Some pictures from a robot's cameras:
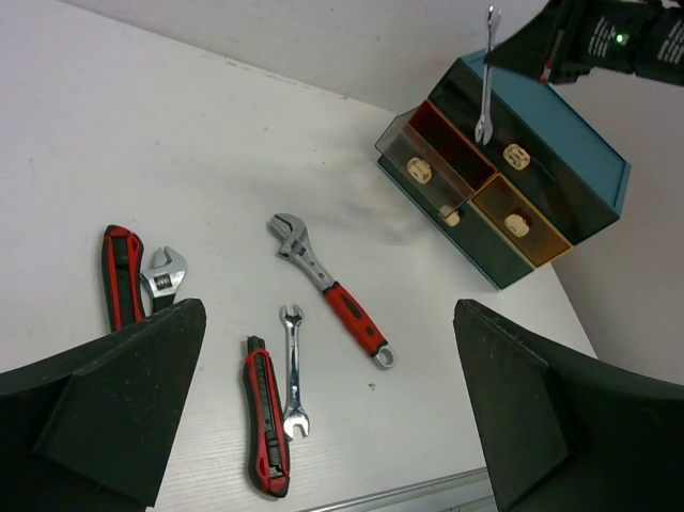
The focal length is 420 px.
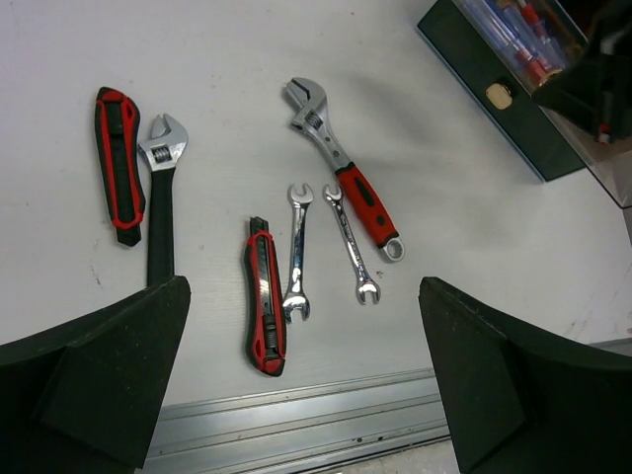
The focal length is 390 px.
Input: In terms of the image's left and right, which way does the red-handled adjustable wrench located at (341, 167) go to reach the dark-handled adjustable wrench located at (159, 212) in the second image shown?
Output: left
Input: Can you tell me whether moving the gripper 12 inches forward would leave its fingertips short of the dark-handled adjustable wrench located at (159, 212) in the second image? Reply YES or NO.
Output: NO.
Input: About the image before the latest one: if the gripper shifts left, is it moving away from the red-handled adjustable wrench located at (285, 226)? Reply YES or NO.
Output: NO.
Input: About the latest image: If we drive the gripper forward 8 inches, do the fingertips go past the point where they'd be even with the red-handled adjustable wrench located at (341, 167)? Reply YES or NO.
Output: NO.
